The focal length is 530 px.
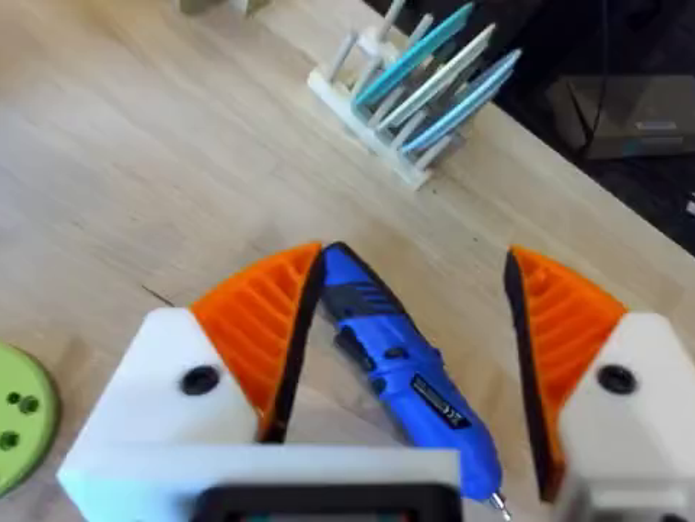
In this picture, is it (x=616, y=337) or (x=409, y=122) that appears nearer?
(x=616, y=337)

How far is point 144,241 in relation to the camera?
36.9cm

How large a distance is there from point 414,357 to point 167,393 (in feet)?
0.814

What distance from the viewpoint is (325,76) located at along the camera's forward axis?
0.431m

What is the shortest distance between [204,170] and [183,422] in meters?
0.300

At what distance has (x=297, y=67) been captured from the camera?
44.3 centimetres

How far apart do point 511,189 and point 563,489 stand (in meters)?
0.394

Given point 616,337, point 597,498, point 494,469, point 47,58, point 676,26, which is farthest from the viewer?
point 676,26

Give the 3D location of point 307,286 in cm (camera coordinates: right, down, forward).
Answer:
(-1.3, 0.8, 17.4)

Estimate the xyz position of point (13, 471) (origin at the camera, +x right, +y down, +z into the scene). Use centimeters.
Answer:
(-17.4, 11.1, 29.9)

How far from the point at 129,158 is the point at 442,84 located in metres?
0.222

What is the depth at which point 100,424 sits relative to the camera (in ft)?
0.394

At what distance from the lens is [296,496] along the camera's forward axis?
99mm

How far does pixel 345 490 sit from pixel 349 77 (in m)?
0.398

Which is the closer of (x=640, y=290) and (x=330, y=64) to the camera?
(x=330, y=64)

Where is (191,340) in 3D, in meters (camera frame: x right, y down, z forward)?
(-0.040, 0.021, 0.143)

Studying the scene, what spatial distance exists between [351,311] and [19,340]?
0.649ft

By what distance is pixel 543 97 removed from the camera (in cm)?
168.4

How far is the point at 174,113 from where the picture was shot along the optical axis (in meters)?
0.401

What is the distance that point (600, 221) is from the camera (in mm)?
494

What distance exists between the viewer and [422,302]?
1.360ft

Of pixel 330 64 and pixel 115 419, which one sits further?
pixel 330 64

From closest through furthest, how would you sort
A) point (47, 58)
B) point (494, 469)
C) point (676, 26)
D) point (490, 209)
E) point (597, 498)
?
point (597, 498) → point (494, 469) → point (47, 58) → point (490, 209) → point (676, 26)
